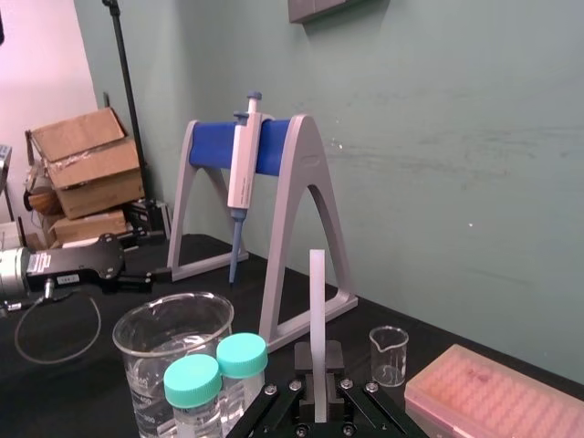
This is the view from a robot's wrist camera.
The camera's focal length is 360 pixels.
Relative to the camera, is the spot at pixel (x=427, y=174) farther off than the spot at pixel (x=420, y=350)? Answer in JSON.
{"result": true}

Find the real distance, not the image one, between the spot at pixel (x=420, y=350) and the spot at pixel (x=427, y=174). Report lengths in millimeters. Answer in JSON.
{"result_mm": 391}

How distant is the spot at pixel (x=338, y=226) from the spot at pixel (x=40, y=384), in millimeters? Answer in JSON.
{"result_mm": 392}

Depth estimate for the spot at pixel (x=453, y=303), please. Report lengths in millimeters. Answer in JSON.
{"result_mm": 732}

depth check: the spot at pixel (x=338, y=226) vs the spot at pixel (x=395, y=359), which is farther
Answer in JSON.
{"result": "spot at pixel (x=338, y=226)"}

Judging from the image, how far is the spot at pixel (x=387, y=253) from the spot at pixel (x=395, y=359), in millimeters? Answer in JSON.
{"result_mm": 482}

